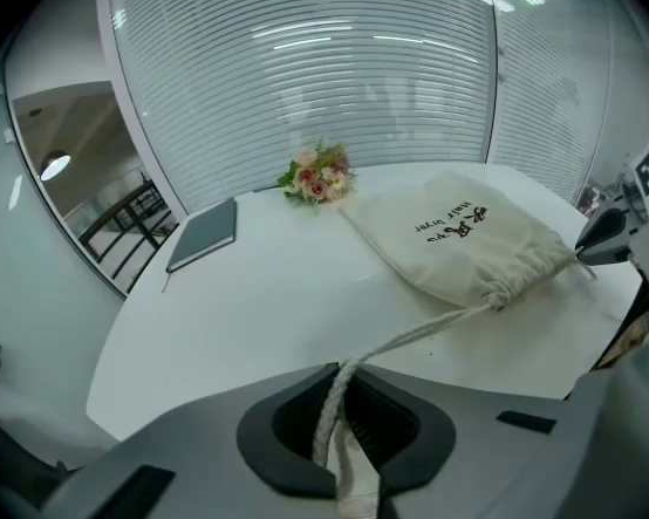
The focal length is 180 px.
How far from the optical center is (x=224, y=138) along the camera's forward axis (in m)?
0.42

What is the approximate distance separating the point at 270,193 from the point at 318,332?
0.41m

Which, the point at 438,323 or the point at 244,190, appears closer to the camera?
the point at 438,323

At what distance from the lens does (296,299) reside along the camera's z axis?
0.19 metres

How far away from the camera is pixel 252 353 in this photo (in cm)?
15.2

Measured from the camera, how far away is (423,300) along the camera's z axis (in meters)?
0.16

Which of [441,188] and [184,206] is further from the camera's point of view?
[184,206]

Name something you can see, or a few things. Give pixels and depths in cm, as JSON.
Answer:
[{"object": "bag", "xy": [463, 250], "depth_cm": 18.0}]

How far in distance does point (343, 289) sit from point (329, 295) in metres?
0.02

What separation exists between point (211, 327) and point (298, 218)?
8.79 inches

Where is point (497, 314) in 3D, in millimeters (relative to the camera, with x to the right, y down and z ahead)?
(171, 52, 123)

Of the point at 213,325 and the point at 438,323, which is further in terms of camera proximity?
the point at 213,325

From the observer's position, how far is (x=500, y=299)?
12.5cm

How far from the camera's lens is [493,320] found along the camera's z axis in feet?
0.40

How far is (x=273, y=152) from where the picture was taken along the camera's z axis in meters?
0.47

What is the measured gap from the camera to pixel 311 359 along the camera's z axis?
0.454 feet

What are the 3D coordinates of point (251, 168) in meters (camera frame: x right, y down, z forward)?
(-0.220, -0.275, 0.489)

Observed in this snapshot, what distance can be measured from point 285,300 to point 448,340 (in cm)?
16.7
